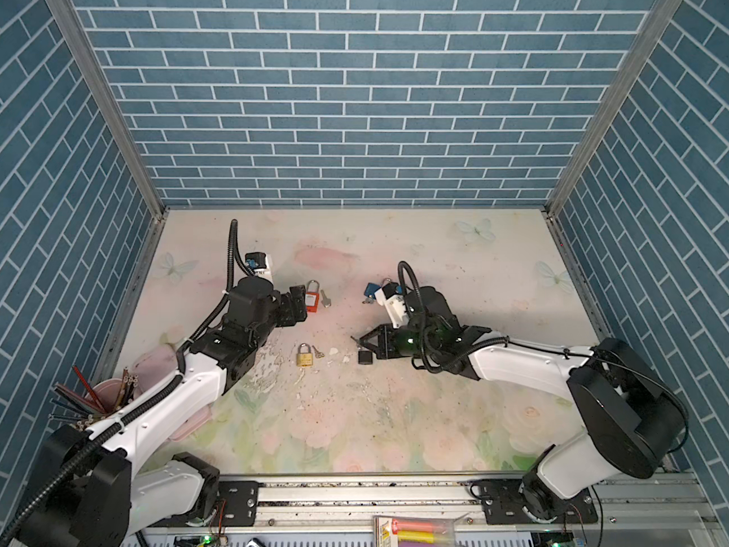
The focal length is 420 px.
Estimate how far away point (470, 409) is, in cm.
86.8
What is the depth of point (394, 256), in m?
1.130
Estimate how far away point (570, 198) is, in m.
1.216
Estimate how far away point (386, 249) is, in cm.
115.2
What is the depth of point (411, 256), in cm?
113.7
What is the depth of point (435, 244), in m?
1.155
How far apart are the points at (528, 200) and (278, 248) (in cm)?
77.4
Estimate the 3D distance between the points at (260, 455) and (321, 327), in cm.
29.8
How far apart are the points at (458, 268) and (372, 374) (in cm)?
38.2
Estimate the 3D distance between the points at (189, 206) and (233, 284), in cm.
73.0
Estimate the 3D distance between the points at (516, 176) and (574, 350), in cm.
77.5
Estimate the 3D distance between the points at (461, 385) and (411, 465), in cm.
20.0
